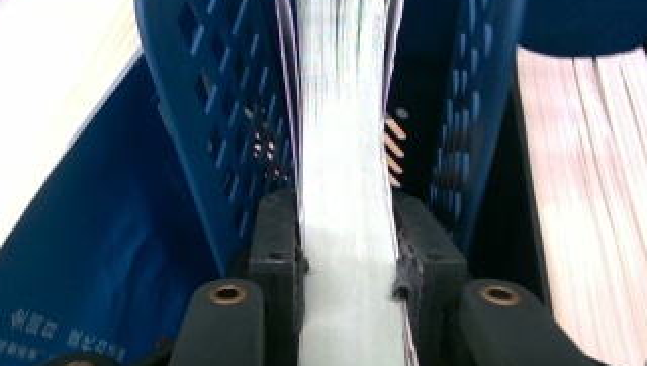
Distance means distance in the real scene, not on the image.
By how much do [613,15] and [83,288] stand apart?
0.21 m

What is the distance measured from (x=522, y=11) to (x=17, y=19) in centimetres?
15.2

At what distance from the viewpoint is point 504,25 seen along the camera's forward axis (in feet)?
0.31

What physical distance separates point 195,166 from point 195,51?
0.03 metres

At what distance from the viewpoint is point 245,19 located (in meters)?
0.17

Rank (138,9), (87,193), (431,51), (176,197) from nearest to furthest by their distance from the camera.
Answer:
(138,9) → (87,193) → (176,197) → (431,51)

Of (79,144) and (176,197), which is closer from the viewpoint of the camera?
(79,144)

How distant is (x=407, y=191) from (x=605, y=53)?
14.3 cm

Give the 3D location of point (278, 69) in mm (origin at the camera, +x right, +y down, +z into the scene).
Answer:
(-22, -55, 213)

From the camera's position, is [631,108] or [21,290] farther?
[631,108]

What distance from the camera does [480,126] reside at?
0.12 metres

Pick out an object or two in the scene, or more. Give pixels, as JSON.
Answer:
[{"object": "thin book", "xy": [342, 136]}]

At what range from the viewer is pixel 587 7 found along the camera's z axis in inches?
6.84

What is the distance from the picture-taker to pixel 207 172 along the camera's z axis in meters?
0.14

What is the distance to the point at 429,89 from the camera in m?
0.22

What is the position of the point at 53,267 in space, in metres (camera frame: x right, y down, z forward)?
(-0.074, 0.023, 0.116)

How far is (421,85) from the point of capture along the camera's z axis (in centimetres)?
21.9

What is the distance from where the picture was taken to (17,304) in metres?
0.10
